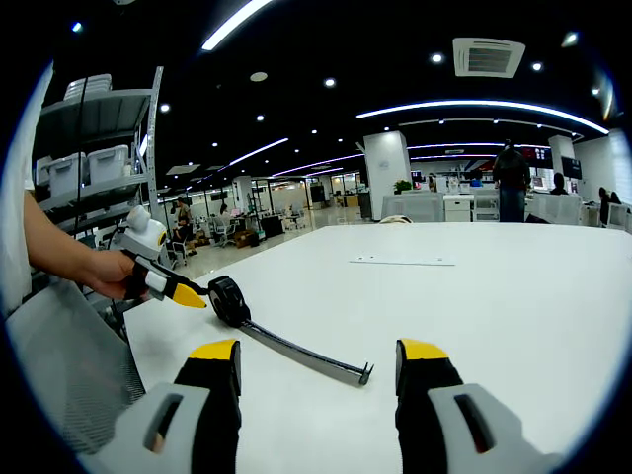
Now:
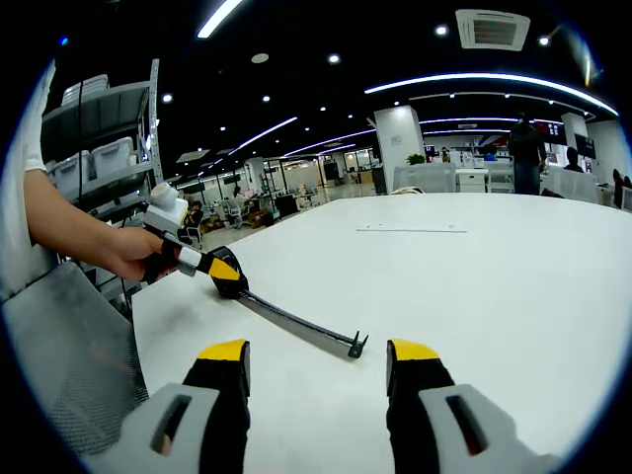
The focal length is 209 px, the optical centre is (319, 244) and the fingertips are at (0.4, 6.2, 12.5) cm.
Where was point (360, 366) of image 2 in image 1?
[368, 391]
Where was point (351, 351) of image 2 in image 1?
[360, 379]
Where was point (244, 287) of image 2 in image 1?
[246, 317]
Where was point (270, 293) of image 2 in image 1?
[273, 325]
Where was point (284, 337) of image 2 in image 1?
[291, 366]
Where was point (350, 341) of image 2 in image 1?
[360, 371]
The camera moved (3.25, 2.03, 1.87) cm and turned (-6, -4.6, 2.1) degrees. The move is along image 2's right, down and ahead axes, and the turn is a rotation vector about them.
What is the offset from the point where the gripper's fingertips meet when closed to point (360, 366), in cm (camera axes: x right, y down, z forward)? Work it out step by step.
Same point in image 1: (368, 391)
Lens distortion: too large to triangulate
Depth by eye ≈ 16.7 cm
Right of the camera ≈ 3.8 cm
Down from the camera ≈ 11.3 cm
From the fingertips = (right, down, depth) − fingertips = (3.8, 11.3, 16.7) − (0.4, 6.2, 12.5) = (3.4, 5.1, 4.2) cm
Would closing now pinch that exact spot? no
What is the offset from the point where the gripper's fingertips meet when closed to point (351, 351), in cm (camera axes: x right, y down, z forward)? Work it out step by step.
Same point in image 1: (360, 379)
Lens distortion: too large to triangulate
Depth by eye ≈ 17.2 cm
Right of the camera ≈ 2.9 cm
Down from the camera ≈ 9.7 cm
From the fingertips = (right, down, depth) − fingertips = (2.9, 9.7, 17.2) − (0.4, 6.2, 12.5) = (2.5, 3.5, 4.7) cm
Would closing now pinch that exact spot? no
